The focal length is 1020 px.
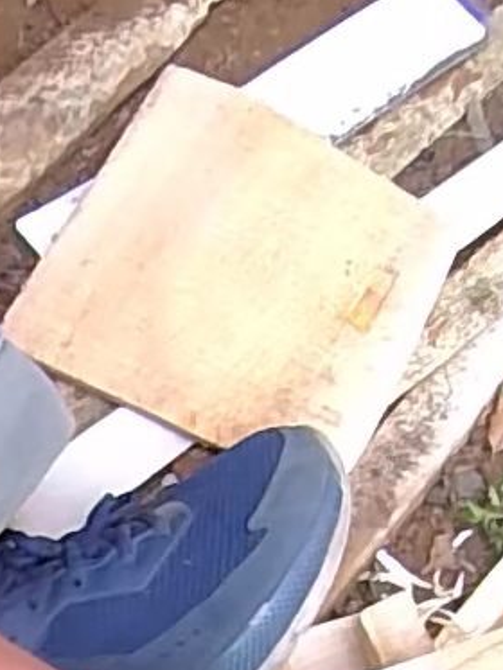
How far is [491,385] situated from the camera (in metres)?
0.57

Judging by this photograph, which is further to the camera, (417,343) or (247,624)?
(417,343)

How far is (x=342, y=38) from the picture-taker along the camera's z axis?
64.3 cm

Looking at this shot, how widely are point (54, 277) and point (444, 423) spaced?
22.1 cm

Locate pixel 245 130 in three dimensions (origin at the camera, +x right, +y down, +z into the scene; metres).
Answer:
(-0.003, -0.114, 0.591)

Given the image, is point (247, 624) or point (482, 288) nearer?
point (247, 624)

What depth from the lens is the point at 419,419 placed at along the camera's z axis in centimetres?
55.8

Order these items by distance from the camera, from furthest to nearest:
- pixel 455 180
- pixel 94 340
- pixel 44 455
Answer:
pixel 455 180 → pixel 94 340 → pixel 44 455

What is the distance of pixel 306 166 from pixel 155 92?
9.3cm

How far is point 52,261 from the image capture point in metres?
0.55

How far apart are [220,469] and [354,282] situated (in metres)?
0.15

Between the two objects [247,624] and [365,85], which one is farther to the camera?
[365,85]

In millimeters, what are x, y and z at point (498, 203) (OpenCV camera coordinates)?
(147, -78, 611)

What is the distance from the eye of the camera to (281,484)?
445mm

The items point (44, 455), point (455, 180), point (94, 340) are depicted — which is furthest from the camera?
point (455, 180)

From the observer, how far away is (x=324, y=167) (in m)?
0.59

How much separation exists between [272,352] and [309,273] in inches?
2.07

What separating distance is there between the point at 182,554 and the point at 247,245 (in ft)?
0.65

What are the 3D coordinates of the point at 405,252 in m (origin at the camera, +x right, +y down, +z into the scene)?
(0.087, -0.046, 0.578)

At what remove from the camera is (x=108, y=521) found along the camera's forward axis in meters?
0.45

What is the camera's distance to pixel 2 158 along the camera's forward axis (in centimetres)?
57.6

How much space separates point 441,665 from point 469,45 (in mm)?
415

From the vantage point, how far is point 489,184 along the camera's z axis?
620 mm
